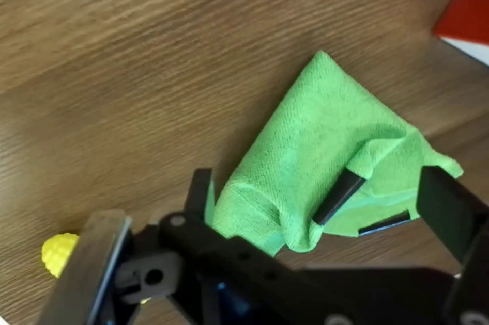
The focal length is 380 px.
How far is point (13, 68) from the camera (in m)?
0.244
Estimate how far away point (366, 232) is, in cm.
33.3
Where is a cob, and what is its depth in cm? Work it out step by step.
Location: (58, 254)
Endpoints: (46, 269), (65, 233)
Span in the image = sqrt((65 - 46)**2 + (269 - 233)**2) = 41 px
Physical span ~ 2.9 cm
Depth = focal length * physical span / span in the image = 380 * 2.9 / 41 = 26.9 cm
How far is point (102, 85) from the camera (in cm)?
25.7
